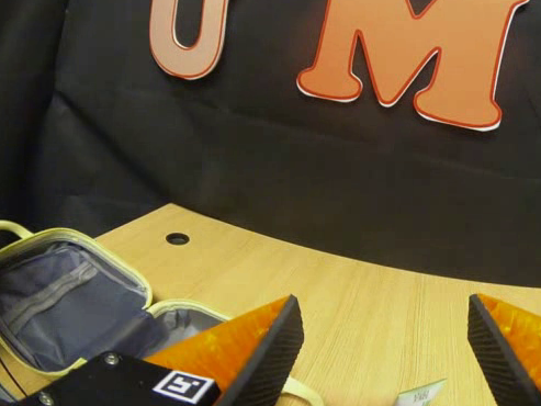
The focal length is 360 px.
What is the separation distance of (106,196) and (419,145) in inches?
26.20

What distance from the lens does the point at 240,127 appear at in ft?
2.228

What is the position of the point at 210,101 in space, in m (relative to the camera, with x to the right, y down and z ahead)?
(-0.127, -0.221, 0.688)

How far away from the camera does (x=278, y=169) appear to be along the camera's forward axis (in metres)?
0.684

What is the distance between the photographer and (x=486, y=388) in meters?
0.391

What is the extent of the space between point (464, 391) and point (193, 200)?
68.6 cm

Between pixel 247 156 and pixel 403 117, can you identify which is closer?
pixel 403 117

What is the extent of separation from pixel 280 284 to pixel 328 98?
37.7 centimetres

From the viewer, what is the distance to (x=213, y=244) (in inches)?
29.56

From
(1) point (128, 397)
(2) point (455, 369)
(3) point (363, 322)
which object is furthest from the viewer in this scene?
(3) point (363, 322)

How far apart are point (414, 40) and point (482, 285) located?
535 millimetres

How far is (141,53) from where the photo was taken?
0.667 metres

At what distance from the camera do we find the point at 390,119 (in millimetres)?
536

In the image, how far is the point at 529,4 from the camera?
1.138 ft

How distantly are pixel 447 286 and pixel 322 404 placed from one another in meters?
0.402

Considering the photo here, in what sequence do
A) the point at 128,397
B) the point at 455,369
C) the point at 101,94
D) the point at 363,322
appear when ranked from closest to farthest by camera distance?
the point at 128,397 → the point at 455,369 → the point at 363,322 → the point at 101,94

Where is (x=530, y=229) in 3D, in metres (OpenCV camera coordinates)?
(0.445, 0.064, 0.511)

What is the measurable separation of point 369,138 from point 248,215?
332mm

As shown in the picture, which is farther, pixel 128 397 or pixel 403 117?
pixel 403 117

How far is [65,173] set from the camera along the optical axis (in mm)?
710

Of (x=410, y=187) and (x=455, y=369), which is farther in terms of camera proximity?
(x=410, y=187)

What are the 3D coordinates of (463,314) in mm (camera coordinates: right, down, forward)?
(332, 240, 560)

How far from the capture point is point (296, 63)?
56.5cm
